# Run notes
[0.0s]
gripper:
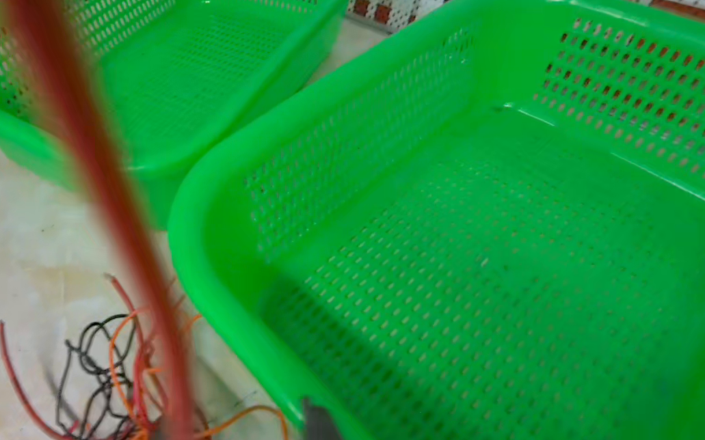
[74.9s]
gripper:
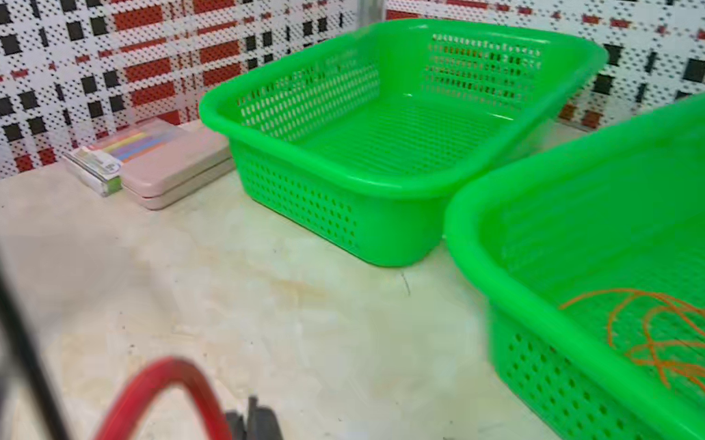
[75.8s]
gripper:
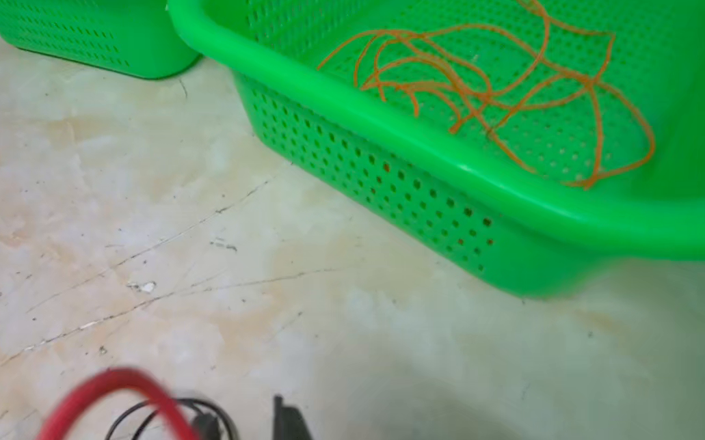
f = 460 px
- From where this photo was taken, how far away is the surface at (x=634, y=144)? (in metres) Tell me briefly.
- About 0.296m from the camera.
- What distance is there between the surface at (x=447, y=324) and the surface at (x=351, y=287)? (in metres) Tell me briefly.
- Roughly 0.044m in a straight line.
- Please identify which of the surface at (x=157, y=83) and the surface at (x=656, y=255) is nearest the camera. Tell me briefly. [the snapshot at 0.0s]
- That's the surface at (x=656, y=255).
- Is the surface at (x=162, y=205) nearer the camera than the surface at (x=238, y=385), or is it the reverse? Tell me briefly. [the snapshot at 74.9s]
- Going with the surface at (x=238, y=385).
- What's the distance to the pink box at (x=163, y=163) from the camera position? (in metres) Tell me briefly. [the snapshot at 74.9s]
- It's 0.447m away.
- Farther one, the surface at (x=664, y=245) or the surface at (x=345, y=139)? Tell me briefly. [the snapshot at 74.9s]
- The surface at (x=345, y=139) sits farther back.
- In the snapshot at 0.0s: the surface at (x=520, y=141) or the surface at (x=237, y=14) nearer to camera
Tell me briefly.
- It looks like the surface at (x=520, y=141) is nearer.
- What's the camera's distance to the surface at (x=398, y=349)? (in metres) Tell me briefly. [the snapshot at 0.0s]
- 0.289m.
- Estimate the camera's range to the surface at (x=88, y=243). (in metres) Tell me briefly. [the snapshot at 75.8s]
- Somewhere near 0.234m.
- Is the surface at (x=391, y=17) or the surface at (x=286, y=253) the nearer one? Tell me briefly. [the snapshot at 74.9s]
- That would be the surface at (x=286, y=253).
